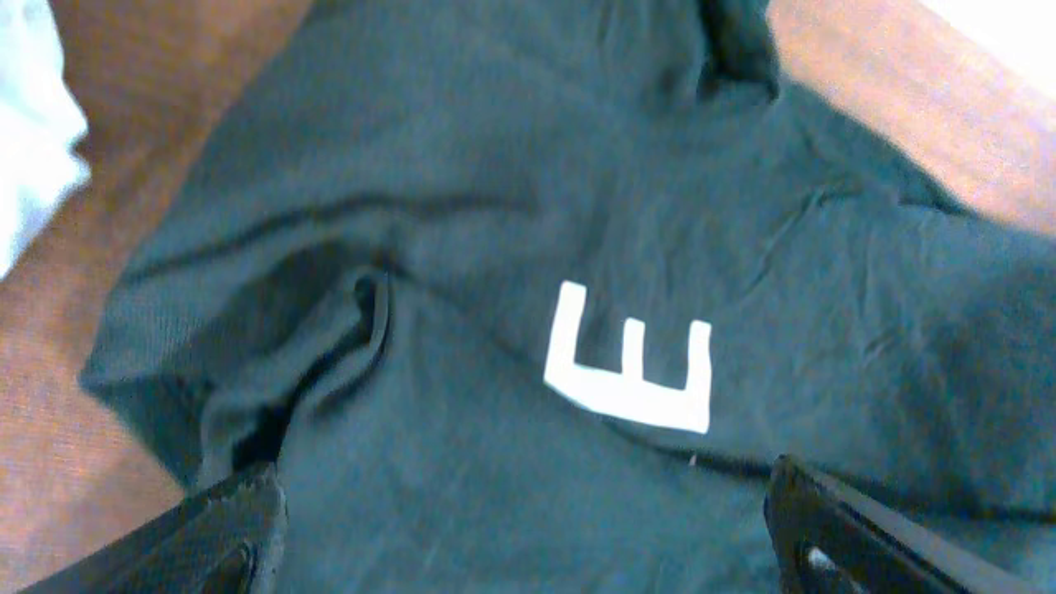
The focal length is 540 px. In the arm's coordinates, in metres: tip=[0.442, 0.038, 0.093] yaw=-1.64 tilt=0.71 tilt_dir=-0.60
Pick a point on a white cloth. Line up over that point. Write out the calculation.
White cloth: at (42, 116)
Going straight down, the gripper lands at: (413, 432)
Error right in the picture ~ -0.105 m
Error up in the picture ~ 0.086 m
Picture right, in the arm's axes = (cos(yaw), sin(yaw)) = (cos(-1.64), sin(-1.64)) = (-0.069, -0.998)
Picture up, in the arm's axes = (-sin(yaw), cos(yaw)) = (0.998, -0.069)
Move = error right * picture right + error up * picture up = -0.105 * (-0.069, -0.998) + 0.086 * (0.998, -0.069) = (0.093, 0.099) m
Goal = tip + move = (0.442, 0.038) + (0.093, 0.099) = (0.535, 0.137) m
Distance to move = sqrt(0.093**2 + 0.099**2) = 0.136 m
Lined up before the move (within 0.02 m)? 0.136 >= 0.02, so no
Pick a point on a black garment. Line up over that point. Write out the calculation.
Black garment: at (479, 150)
Going straight down, the gripper lands at: (413, 432)
Error right in the picture ~ 0.024 m
Error up in the picture ~ 0.108 m
Picture right, in the arm's axes = (cos(yaw), sin(yaw)) = (cos(-1.64), sin(-1.64)) = (-0.069, -0.998)
Picture up, in the arm's axes = (-sin(yaw), cos(yaw)) = (0.998, -0.069)
Move = error right * picture right + error up * picture up = 0.024 * (-0.069, -0.998) + 0.108 * (0.998, -0.069) = (0.106, -0.031) m
Goal = tip + move = (0.442, 0.038) + (0.106, -0.031) = (0.548, 0.007) m
Distance to move = sqrt(0.106**2 + (-0.031)**2) = 0.110 m
Lined up before the move (within 0.02 m)? 0.110 >= 0.02, so no
